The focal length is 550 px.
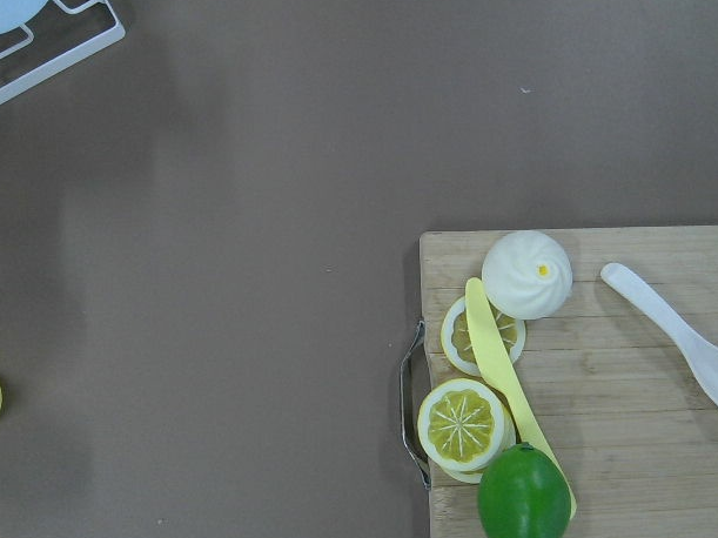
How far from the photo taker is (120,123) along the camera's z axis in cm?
40.2

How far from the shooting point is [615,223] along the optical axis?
40.9 cm

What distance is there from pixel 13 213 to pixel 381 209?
26.4cm

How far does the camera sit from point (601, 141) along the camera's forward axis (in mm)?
415

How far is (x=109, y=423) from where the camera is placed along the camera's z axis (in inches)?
14.80

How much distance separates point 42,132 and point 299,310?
229 mm

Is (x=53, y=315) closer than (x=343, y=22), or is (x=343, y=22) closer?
(x=53, y=315)

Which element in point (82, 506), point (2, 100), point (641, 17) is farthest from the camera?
point (641, 17)

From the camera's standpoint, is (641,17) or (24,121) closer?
(24,121)

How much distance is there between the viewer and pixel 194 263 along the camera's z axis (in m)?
0.392

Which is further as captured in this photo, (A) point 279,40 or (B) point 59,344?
(A) point 279,40

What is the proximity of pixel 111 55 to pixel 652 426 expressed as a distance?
1.553 ft

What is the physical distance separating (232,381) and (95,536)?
0.137 meters

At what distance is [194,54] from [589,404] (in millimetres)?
381

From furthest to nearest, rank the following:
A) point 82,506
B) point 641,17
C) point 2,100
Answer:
point 641,17 > point 2,100 > point 82,506

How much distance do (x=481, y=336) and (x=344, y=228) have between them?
12.3cm

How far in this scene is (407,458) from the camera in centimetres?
38.1

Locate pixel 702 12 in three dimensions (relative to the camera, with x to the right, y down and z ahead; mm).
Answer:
(270, -202, 430)

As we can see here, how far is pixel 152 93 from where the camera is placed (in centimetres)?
40.6

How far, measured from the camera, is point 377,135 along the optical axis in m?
0.408

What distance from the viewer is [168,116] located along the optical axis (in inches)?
15.90

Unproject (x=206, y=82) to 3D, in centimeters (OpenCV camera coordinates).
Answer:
(-11.4, -13.8, 40.8)

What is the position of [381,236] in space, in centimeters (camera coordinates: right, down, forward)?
(1.6, -2.4, 39.9)
